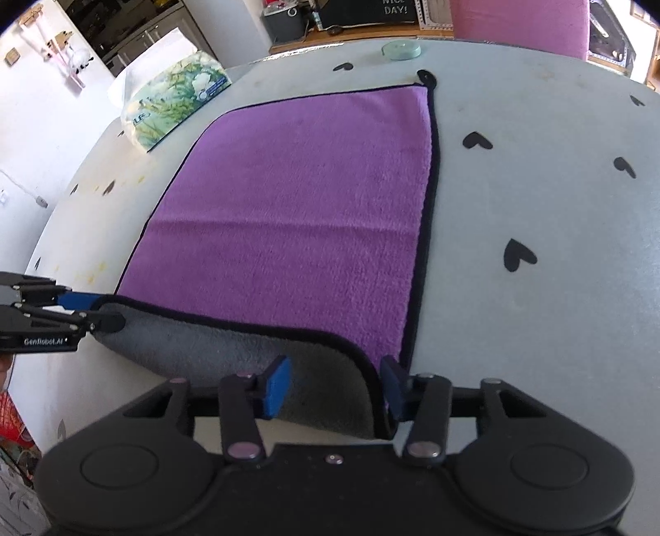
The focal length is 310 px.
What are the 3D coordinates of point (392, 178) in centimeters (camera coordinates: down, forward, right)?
(-8.2, 22.4, 4.3)

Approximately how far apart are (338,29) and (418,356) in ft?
6.830

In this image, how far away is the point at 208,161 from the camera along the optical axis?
0.998 feet

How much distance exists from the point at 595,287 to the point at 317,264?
0.645ft

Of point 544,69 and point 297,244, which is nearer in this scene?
point 297,244

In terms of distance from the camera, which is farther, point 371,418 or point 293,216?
point 293,216

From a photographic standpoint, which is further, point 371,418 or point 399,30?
point 399,30

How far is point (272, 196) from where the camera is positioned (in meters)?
0.250

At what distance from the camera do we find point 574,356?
0.142 metres

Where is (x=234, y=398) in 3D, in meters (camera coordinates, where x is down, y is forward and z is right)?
(0.032, 0.078, -0.028)

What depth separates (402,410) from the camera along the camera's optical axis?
0.092 meters

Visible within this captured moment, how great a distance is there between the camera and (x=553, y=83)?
0.235 m

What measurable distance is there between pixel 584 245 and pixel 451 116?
168 mm

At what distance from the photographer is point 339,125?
0.267 metres

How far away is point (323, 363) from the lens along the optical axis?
16.7 centimetres

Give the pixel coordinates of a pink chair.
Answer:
(519, 20)

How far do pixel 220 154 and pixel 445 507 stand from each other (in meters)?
0.353

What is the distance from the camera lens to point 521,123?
22.1 centimetres
